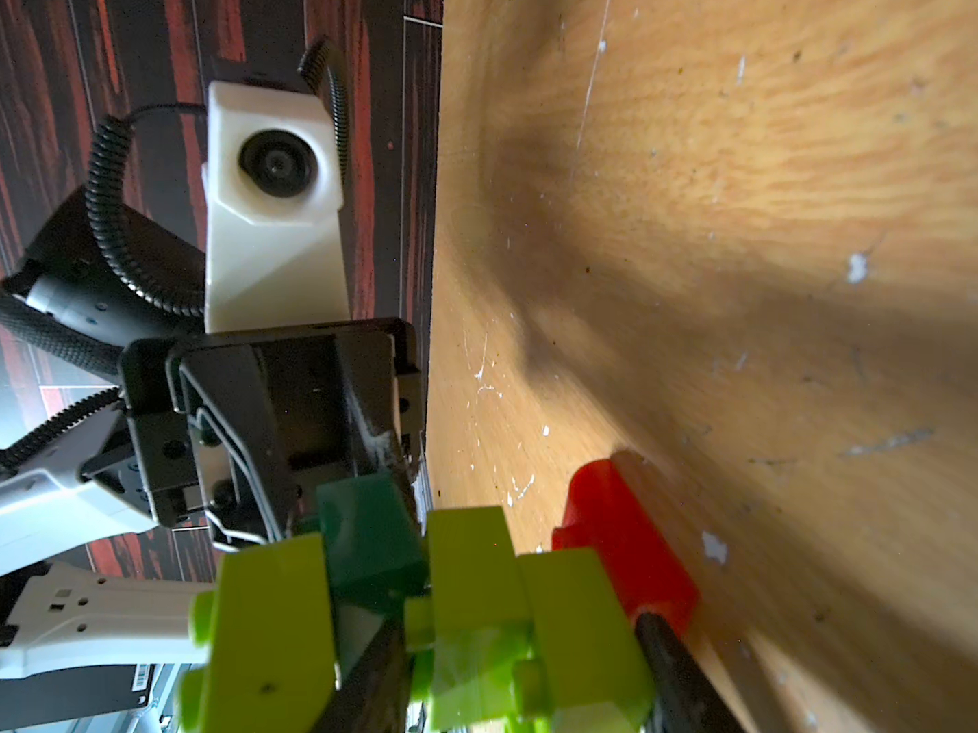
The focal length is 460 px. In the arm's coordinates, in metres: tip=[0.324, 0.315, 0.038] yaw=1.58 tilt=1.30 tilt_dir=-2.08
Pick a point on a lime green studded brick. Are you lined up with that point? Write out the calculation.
Lime green studded brick: at (474, 616)
Going straight down, the gripper lands at: (515, 642)
Gap right in the picture ≈ 0.006 m, ignoring height (the point only appears left of the landing spot because of the viewpoint)
Gap up in the picture ≈ 0.008 m
Picture right, in the arm's axes = (cos(yaw), sin(yaw)) = (cos(1.58), sin(1.58)) = (-0.009, 1.000)
Picture up, in the arm's axes = (-sin(yaw), cos(yaw)) = (-1.000, -0.009)
Move = gap right · picture right + gap up · picture up = 0.006 · (-0.009, 1.000) + 0.008 · (-1.000, -0.009) = (-0.008, 0.006) m
New position = tip + move = (0.324, 0.315) + (-0.008, 0.006) = (0.316, 0.321) m
Length of the move = √((-0.008)² + 0.006²) = 0.010 m
Lined up (within 0.02 m)? 0.010 < 0.02, so yes
